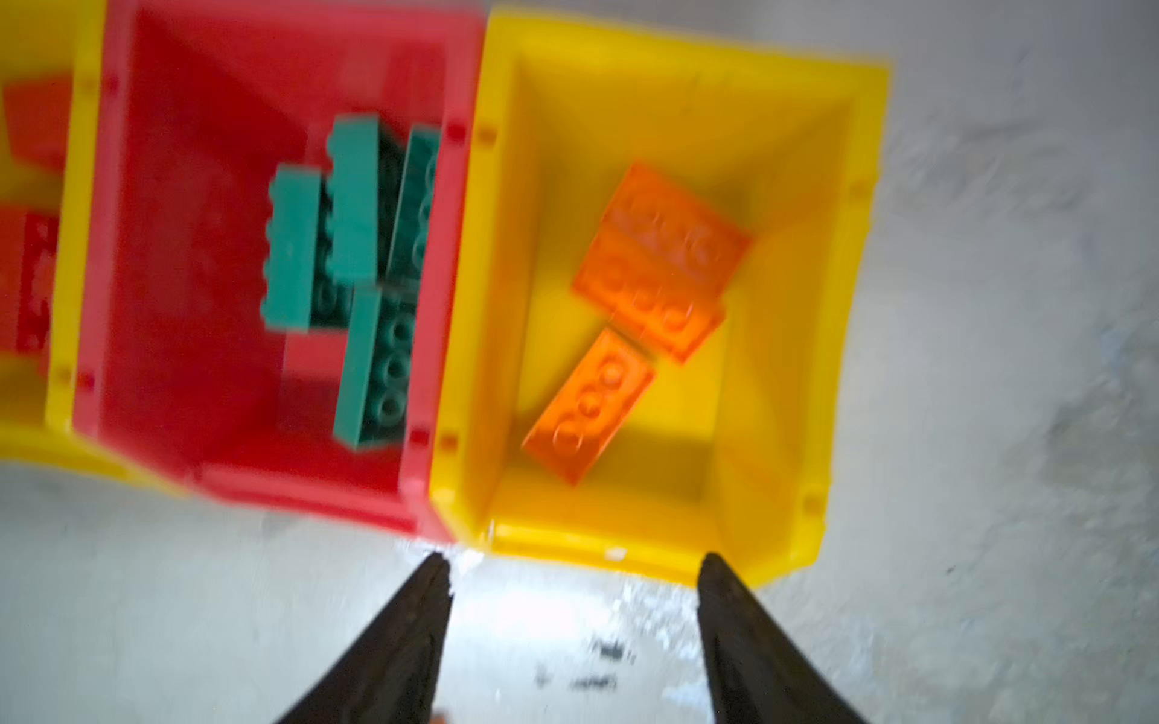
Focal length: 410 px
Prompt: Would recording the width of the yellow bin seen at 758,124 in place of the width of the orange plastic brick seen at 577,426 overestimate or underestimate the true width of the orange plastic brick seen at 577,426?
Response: Overestimate

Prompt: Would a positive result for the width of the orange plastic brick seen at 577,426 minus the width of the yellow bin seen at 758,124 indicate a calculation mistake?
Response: Yes

